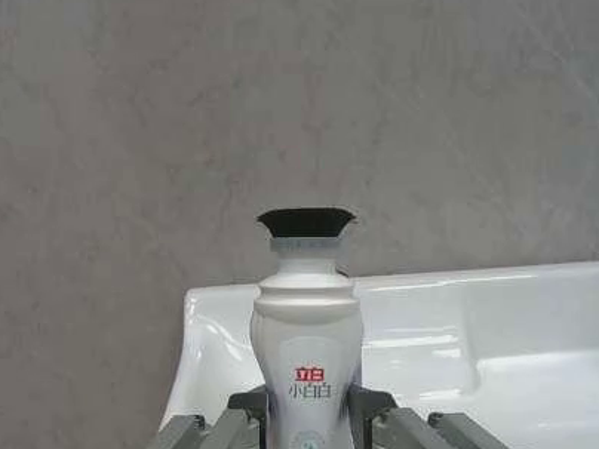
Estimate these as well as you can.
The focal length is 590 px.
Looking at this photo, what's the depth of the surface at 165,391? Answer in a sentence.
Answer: The camera is separated from the surface at 165,391 by 47.0 cm.
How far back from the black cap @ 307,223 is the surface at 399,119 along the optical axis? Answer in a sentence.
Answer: The surface at 399,119 is more remote from the camera than the black cap @ 307,223 by 24.1 cm.
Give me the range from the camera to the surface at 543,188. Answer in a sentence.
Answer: In this image, the depth of the surface at 543,188 is roughly 46.9 cm.
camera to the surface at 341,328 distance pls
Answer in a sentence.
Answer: Relative to the camera, the surface at 341,328 sits at a depth of 20.4 cm.
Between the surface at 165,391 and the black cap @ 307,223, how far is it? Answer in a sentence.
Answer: A string stretched from the black cap @ 307,223 to the surface at 165,391 would measure 31.7 cm.
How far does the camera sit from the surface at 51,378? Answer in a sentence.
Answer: The camera sees the surface at 51,378 at a depth of 46.0 cm.
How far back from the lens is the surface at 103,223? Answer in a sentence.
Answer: Along the camera's viewing axis, the surface at 103,223 is 44.3 cm out.
